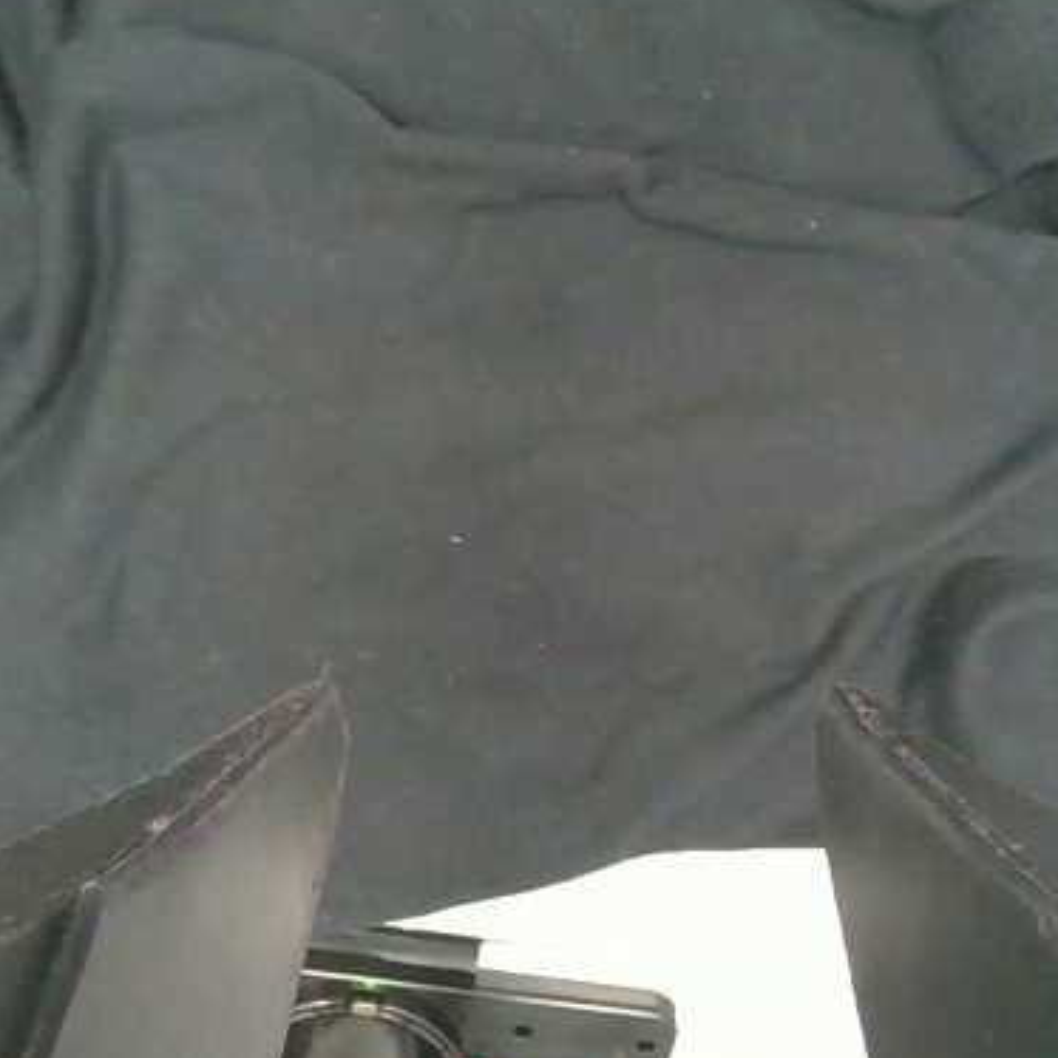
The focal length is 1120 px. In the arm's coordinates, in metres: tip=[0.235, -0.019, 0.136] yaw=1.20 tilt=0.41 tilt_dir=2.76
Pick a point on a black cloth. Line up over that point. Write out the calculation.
Black cloth: pixel (599, 313)
Going straight down, the gripper lands at: (578, 430)
Gap right in the image ≈ 0.004 m
Gap up in the image ≈ 0.026 m
Image right, in the arm's axes = (cos(yaw), sin(yaw)) = (cos(1.20), sin(1.20)) = (0.362, 0.932)
Image up, in the arm's axes = (-sin(yaw), cos(yaw)) = (-0.932, 0.362)
Move = gap right × image right + gap up × image up = 0.004 × (0.362, 0.932) + 0.026 × (-0.932, 0.362) = (-0.023, 0.013) m
Goal = tip + move = (0.235, -0.019) + (-0.023, 0.013) = (0.212, -0.006) m
Length of the move = √((-0.023)² + 0.013²) = 0.026 m
Lined up before the move (within 0.02 m)? 0.026 ≥ 0.02, so no
